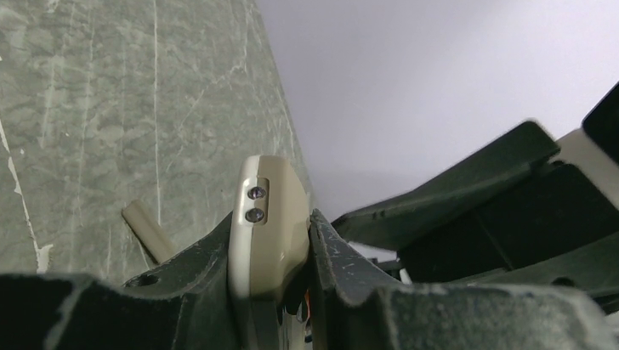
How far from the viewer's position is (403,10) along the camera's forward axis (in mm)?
738

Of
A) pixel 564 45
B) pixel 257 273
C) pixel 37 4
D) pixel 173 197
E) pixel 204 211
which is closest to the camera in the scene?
pixel 257 273

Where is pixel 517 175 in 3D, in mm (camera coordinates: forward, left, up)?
(179, -100, 0)

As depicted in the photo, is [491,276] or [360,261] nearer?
[360,261]

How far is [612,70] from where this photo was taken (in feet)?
2.159

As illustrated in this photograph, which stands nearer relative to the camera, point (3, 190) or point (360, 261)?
point (360, 261)

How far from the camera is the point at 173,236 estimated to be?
32.8 centimetres

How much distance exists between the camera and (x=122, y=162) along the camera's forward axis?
0.960ft

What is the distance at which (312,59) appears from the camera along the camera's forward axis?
31.24 inches

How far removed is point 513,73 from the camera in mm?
697

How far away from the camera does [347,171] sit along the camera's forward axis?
793 mm

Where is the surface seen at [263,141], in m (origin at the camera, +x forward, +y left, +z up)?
(0.596, 0.076, 0.055)

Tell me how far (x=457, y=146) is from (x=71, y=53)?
663 mm

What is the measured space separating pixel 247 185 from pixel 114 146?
0.231 meters

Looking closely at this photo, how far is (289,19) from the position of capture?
79.9cm

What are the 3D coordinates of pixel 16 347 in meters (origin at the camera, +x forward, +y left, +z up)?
(0.030, 0.025, -0.015)

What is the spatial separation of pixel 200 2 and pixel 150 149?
0.951ft

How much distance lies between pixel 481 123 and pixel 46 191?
2.333 feet

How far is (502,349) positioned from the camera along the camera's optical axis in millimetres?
32

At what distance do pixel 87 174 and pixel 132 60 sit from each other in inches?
5.30

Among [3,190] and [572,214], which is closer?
[572,214]

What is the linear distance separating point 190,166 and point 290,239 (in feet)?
1.010

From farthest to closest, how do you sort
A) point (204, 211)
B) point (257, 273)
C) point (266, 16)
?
1. point (266, 16)
2. point (204, 211)
3. point (257, 273)
